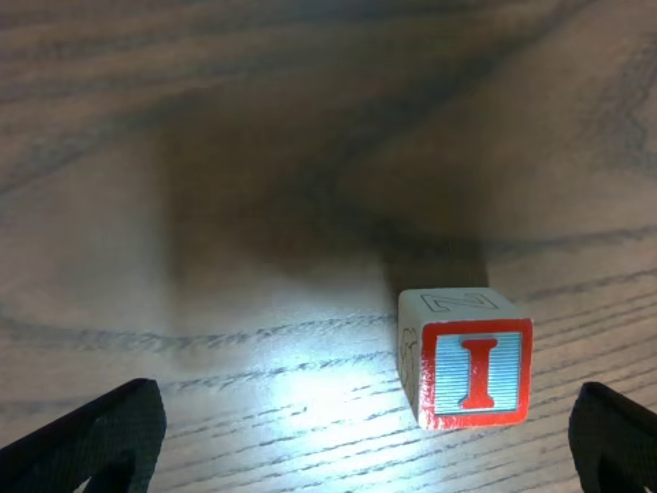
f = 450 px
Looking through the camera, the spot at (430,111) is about 5.0 in away.
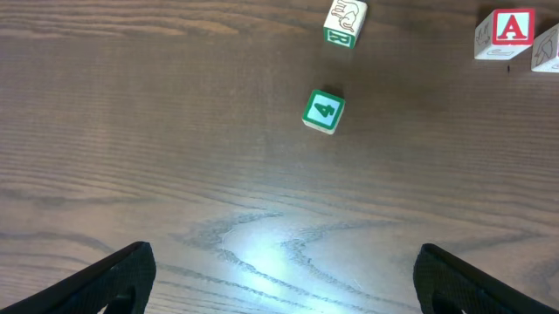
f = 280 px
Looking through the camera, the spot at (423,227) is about 10.2 in away.
